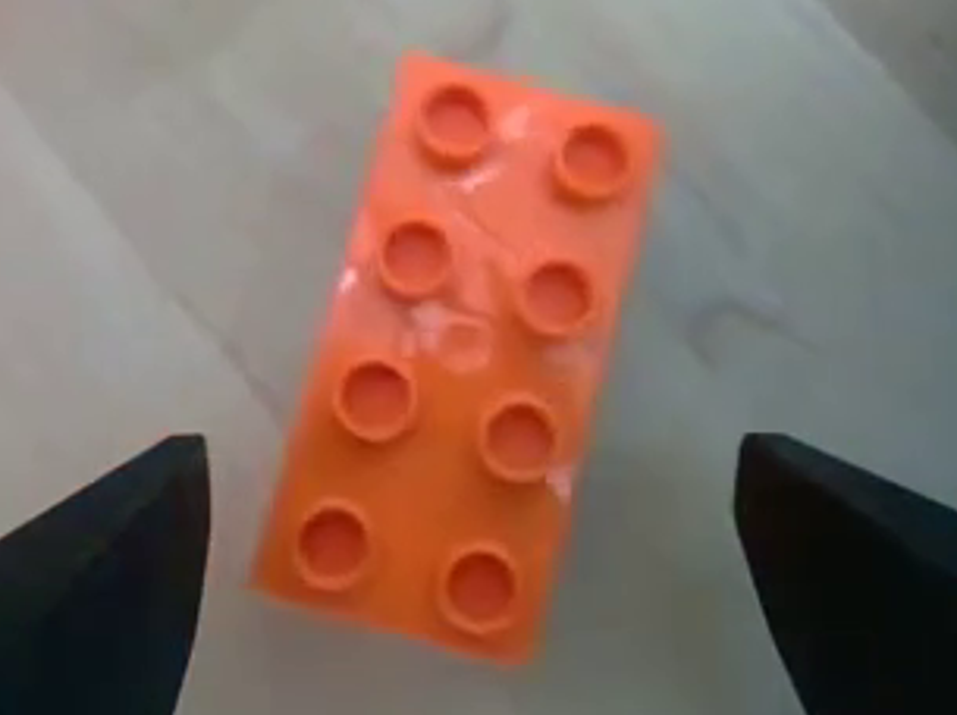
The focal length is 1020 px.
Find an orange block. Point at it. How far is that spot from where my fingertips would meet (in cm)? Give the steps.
Where the fingertips would meet: at (474, 474), depth ≈ 10.9 cm
Orange block: at (462, 352), depth ≈ 11.1 cm
Forward = object depth - fingertip depth = 11.1 - 10.9 = 0.2 cm
Right of the fingertips ≈ -0.1 cm
Down from the fingertips ≈ -1.3 cm
Total distance = √(forward² + right² + down²) = √(0.2² + (-0.1)² + (-1.3)²) = 1.3 cm
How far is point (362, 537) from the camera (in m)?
0.11
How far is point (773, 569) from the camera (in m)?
0.10
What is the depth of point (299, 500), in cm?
10.9
